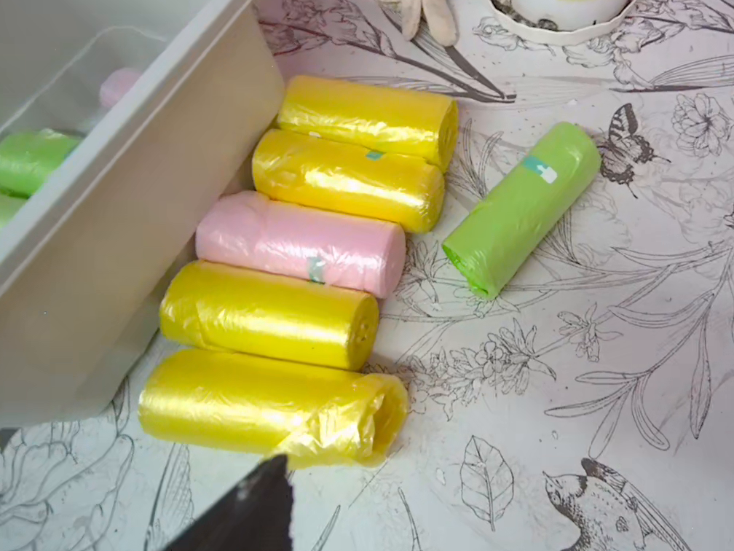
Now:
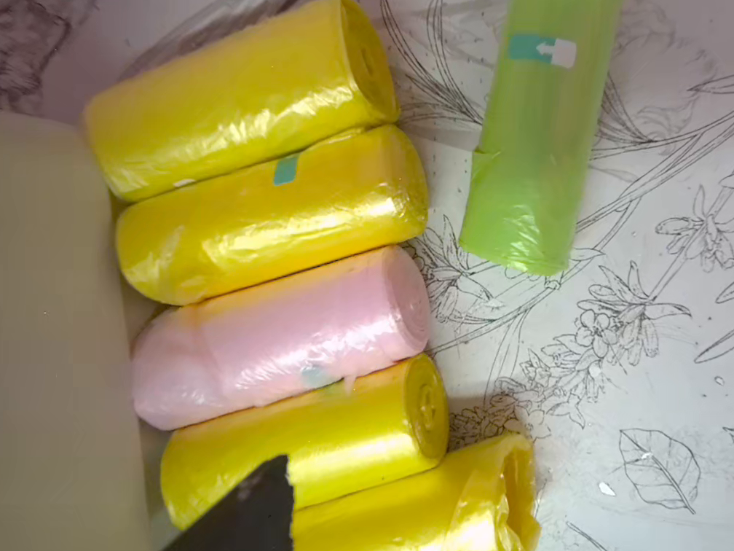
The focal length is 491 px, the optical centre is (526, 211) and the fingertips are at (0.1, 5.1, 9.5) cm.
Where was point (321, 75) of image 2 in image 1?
[422, 123]
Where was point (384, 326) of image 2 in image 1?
[372, 262]
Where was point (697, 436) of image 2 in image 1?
[523, 469]
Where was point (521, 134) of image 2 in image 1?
[506, 200]
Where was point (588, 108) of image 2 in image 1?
[549, 212]
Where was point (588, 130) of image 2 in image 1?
[544, 225]
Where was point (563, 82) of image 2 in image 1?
[542, 189]
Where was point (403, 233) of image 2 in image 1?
[413, 222]
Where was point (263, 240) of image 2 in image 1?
[335, 181]
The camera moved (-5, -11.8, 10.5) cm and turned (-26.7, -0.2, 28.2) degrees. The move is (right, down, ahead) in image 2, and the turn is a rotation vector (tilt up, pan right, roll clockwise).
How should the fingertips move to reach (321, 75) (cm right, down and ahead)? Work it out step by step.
Match in image 1: (422, 123)
Lens distortion: small
Without the rotation = (422, 123) rotated by (26.7, 0.2, -28.2) degrees = (307, -66)
Disparity in y = -66 - 75 = -141 px
Pixels from centre = -66 - 211 = -277 px
Depth = (focal length * move down - pixels from centre * move ahead) / disparity = (491 * (-11.8) - (-277) * 10.5) / (-141) = (-5793.8 - (-2908.5)) / (-141) = -2885.3 / (-141) = 20.5 cm
Right of the camera ≈ -8.5 cm
Down from the camera ≈ -5.3 cm
From the fingertips = (right, down, depth) - fingertips = (-8.5, -5.3, 20.5) - (0.1, 5.1, 9.5) = (-8.6, -10.4, 11.0) cm
Would the fingertips close on that exact spot? no
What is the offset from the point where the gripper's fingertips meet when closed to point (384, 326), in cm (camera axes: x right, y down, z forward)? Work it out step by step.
Match in image 1: (372, 262)
Lens distortion: small
Without the rotation = (372, 262) rotated by (26.7, 0.2, -28.2) degrees = (357, 106)
Disparity in y = 106 - 326 = -220 px
Pixels from centre = 106 - 211 = -105 px
Depth = (focal length * move down - pixels from centre * move ahead) / disparity = (491 * (-11.8) - (-105) * 10.5) / (-220) = (-5793.8 - (-1102.5)) / (-220) = -4691.3 / (-220) = 21.3 cm
Right of the camera ≈ -6.2 cm
Down from the camera ≈ 4.6 cm
From the fingertips = (right, down, depth) - fingertips = (-6.2, 4.6, 21.3) - (0.1, 5.1, 9.5) = (-6.3, -0.5, 11.8) cm
Would the fingertips close on that exact spot? no
